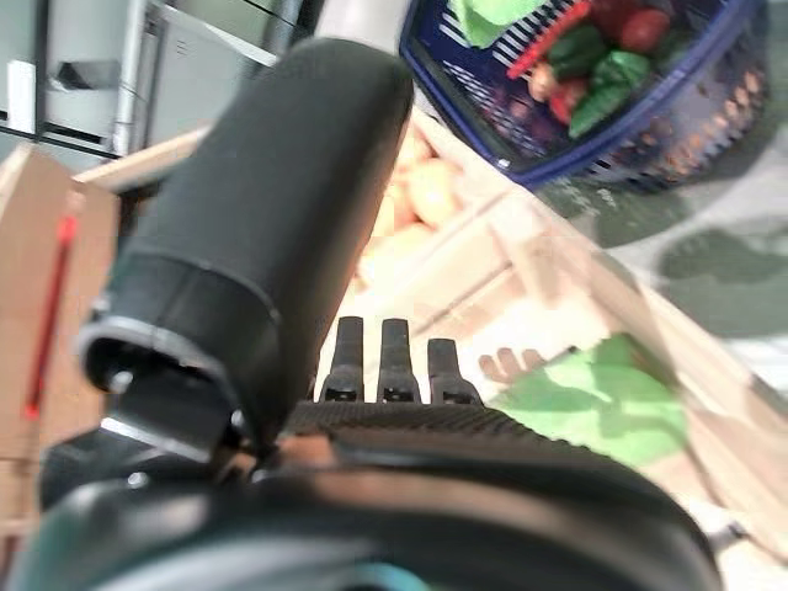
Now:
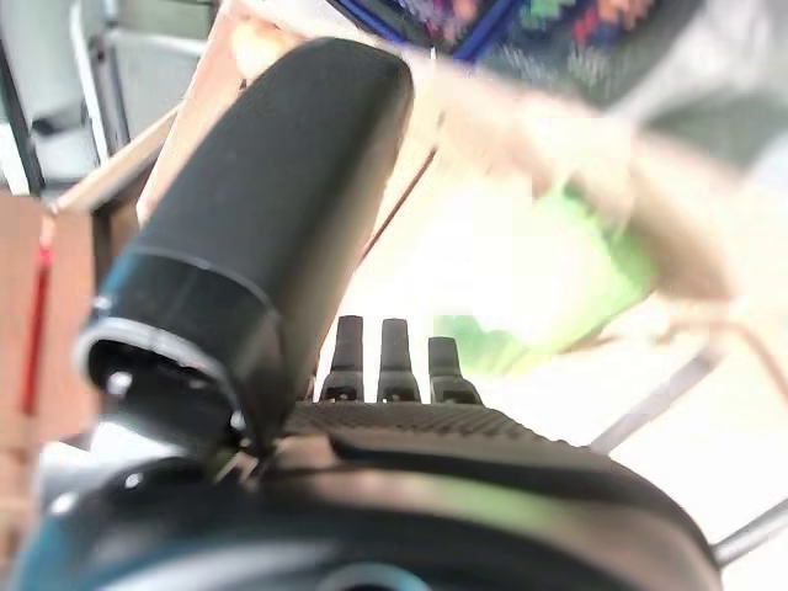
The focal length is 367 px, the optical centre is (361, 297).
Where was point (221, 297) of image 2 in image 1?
on the gripper
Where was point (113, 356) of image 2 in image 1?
on the gripper
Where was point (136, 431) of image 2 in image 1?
on the gripper
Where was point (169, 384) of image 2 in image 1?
on the gripper
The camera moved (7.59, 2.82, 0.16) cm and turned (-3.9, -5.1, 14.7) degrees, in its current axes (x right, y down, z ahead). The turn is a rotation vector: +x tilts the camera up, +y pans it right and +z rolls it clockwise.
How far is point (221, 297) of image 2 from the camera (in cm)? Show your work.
Match in image 1: it moves with the camera, so can't triangulate
Depth by eye ≈ 4.8 cm
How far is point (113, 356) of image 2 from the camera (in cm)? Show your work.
Match in image 1: it moves with the camera, so can't triangulate
Depth by eye ≈ 5.0 cm
